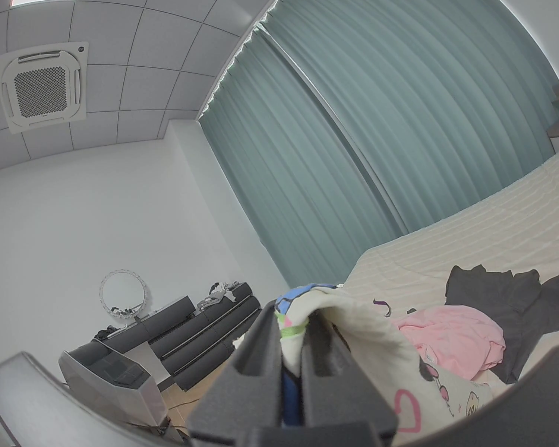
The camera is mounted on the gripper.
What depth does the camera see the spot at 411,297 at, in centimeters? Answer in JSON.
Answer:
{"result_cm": 59.2}
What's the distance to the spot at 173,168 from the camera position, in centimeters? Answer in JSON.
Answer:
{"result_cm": 244.7}
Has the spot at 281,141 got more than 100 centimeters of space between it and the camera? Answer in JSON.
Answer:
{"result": true}
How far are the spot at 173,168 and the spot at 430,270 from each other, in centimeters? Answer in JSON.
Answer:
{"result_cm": 293.0}
